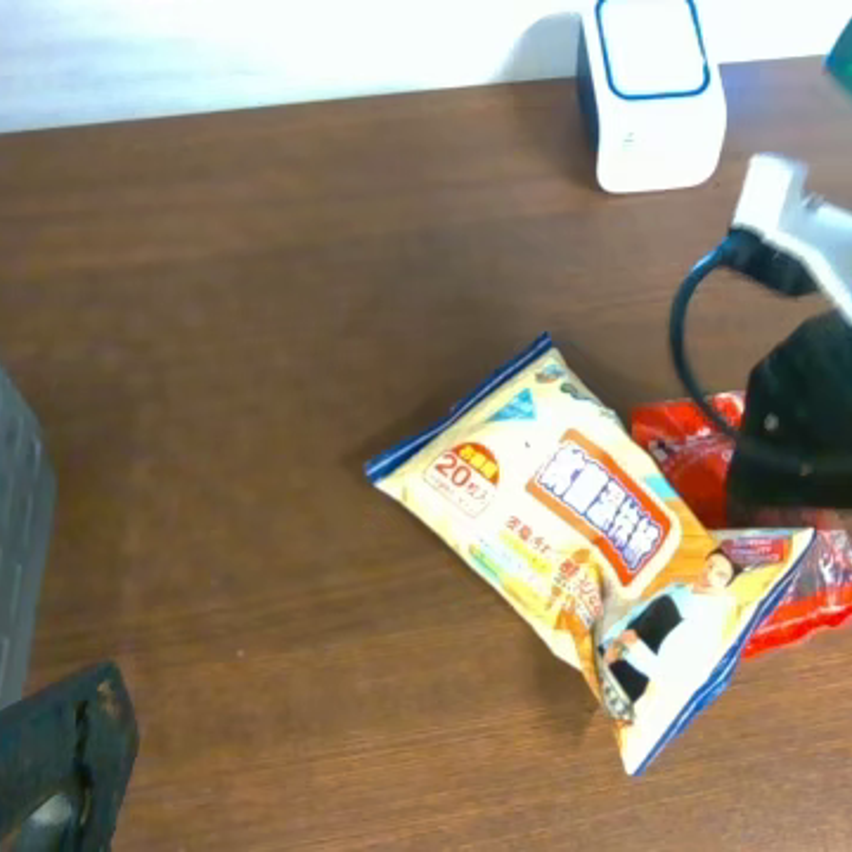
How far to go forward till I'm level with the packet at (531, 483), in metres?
0.27 m.
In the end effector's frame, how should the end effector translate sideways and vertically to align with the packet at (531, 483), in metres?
0.01 m right, then 0.13 m down.
